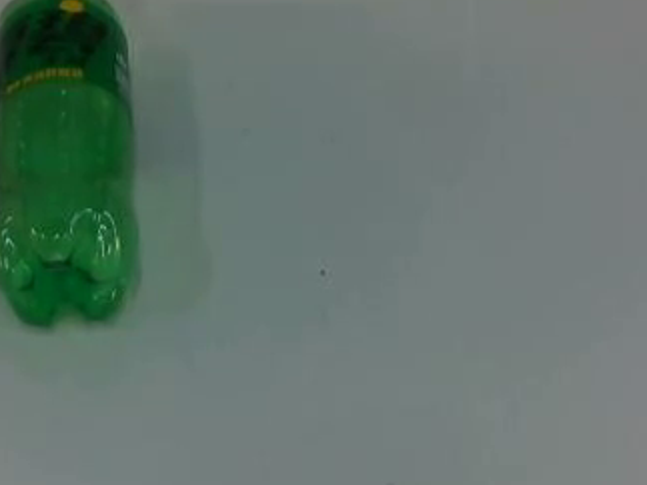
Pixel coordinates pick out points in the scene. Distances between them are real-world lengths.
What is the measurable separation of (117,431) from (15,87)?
16.5 centimetres

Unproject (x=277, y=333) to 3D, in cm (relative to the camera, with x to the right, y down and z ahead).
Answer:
(-1.9, 3.8, 50.9)

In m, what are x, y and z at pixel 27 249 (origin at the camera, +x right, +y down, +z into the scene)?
(-0.116, 0.002, 0.472)

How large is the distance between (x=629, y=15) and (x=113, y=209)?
1.094 ft

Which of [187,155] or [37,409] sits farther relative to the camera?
[187,155]

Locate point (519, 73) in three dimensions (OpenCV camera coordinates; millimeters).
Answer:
(98, -85, 647)

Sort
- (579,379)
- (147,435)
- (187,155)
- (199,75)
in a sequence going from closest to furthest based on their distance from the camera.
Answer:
1. (147,435)
2. (579,379)
3. (187,155)
4. (199,75)

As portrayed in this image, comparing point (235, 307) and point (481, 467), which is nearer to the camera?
point (481, 467)

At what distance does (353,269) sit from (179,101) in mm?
141

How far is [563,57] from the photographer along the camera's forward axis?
2.155 feet

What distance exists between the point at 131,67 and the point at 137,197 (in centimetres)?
9.8

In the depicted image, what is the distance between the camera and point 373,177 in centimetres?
58.3

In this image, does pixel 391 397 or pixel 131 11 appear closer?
pixel 391 397

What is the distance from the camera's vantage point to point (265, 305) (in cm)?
52.1

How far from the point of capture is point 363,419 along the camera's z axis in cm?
48.0

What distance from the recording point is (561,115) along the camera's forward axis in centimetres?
62.3

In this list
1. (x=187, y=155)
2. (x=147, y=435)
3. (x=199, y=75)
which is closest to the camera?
(x=147, y=435)

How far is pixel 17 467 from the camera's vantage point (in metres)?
0.452

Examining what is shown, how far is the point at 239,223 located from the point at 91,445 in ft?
0.453

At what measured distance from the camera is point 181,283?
1.730ft

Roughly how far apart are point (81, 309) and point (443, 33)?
274 mm

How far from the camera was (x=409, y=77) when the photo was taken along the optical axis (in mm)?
639

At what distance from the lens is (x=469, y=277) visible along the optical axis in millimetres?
540
